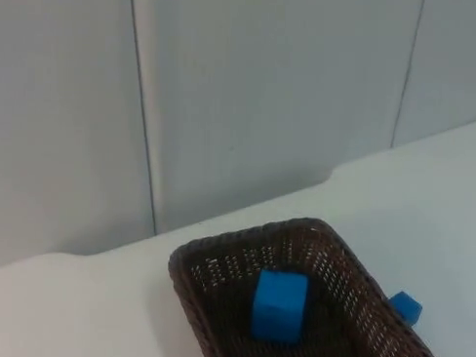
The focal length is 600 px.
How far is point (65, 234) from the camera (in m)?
0.704
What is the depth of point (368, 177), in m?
0.886
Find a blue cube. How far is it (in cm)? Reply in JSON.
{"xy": [405, 307], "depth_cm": 63.8}
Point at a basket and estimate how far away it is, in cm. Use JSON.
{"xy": [193, 315], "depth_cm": 55.5}
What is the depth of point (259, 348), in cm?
60.9
